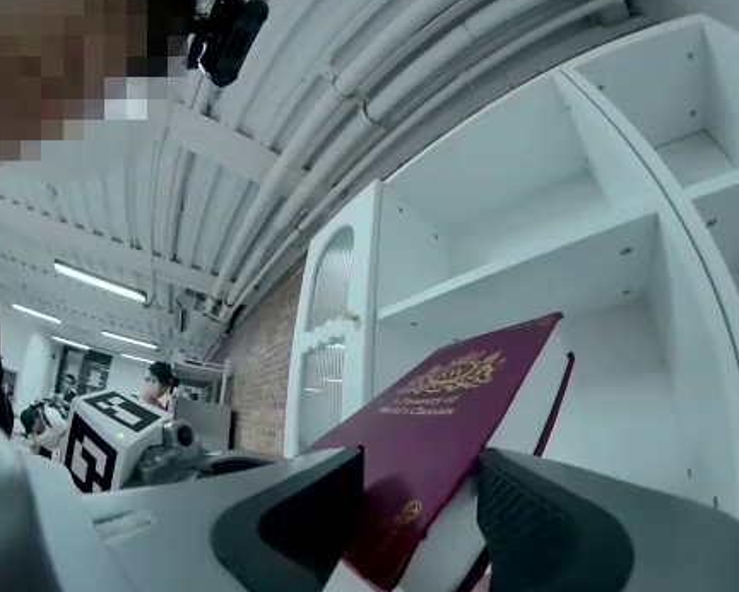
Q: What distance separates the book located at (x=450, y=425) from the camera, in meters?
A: 0.10 m.
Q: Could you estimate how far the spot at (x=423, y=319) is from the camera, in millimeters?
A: 395 mm.
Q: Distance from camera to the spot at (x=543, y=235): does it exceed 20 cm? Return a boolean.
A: True
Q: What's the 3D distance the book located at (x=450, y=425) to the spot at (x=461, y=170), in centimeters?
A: 52 cm.
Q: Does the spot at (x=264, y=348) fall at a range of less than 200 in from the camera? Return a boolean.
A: True
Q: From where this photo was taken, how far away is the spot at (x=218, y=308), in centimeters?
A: 292 cm.
